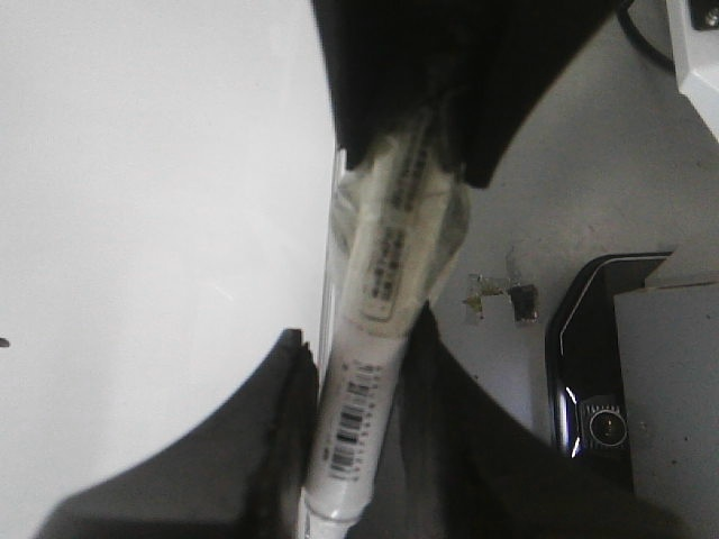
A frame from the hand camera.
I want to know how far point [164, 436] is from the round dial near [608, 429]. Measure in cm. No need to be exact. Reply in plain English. A straight line from point [164, 436] to the round dial near [608, 429] would be 71 centimeters long.
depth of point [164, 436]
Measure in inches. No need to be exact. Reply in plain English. In this image, the depth of point [164, 436] is roughly 12 inches.
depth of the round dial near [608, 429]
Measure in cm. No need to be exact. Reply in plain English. From the viewpoint of this photo, the round dial near [608, 429] is 81 centimeters away.
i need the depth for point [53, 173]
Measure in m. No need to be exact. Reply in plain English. The distance between the lens and point [53, 173] is 0.30 meters.
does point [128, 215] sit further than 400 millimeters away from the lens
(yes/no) no
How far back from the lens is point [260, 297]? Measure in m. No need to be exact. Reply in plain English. From the viewpoint of this photo, point [260, 297] is 0.36 meters away.
